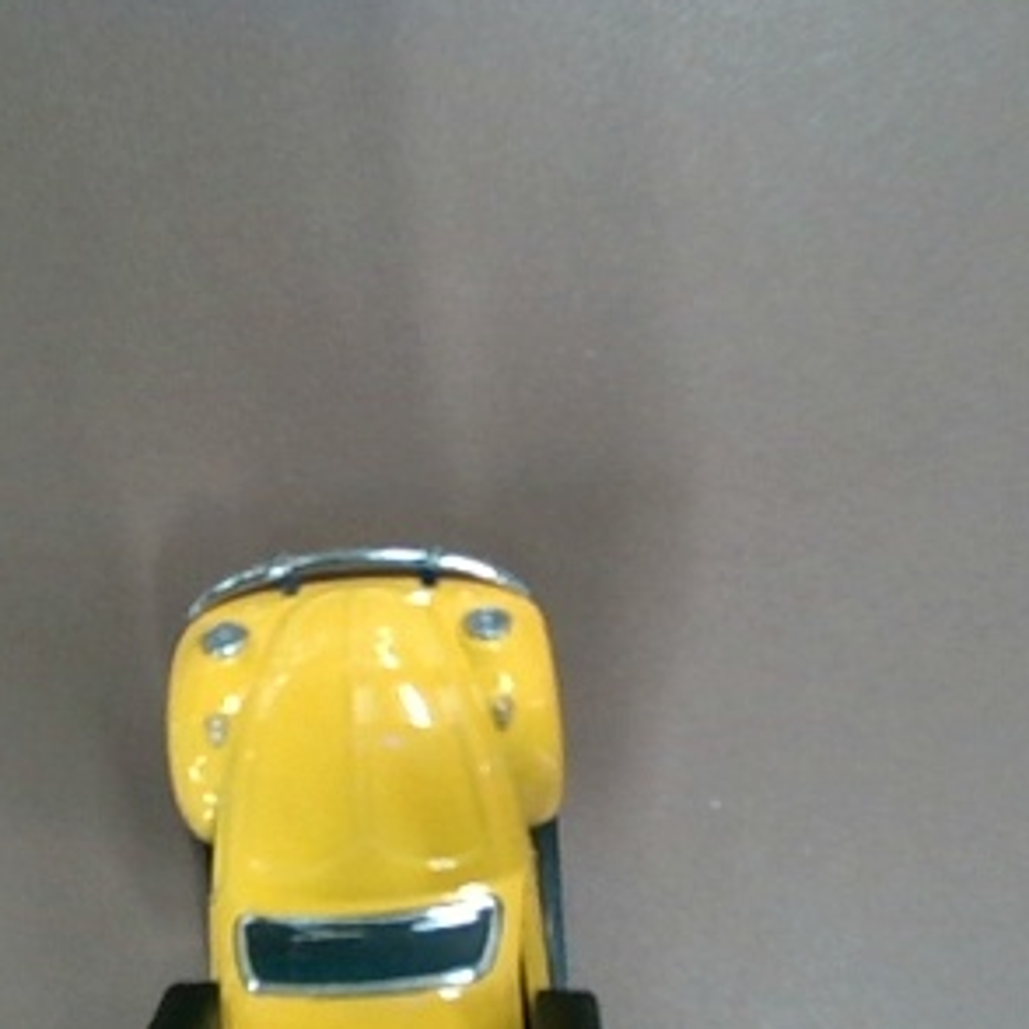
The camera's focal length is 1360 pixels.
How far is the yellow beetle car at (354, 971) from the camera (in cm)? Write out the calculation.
Physical size ~ 3.8 cm
Opposite edges: (215, 971), (558, 971)
Apparent size = 558 - 215 = 343 px
Distance from the camera = focal length * physical size / apparent size = 1360 * 3.8 / 343 = 15.1 cm
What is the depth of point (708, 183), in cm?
16.4
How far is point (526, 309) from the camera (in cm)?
16.6
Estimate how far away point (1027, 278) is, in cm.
16.6
